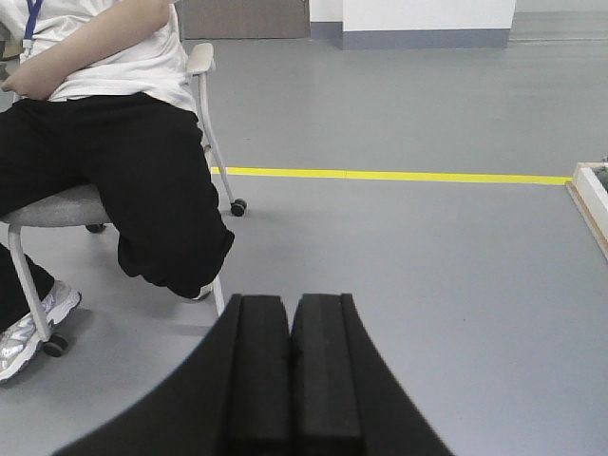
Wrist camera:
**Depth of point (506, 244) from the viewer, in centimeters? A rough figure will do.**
Approximately 146cm.

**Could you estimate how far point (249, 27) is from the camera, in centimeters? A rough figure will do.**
It's roughly 332cm from the lens.

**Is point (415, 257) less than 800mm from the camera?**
No.

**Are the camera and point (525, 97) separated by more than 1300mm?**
Yes.

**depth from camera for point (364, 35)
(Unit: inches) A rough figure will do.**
Close to 118in.

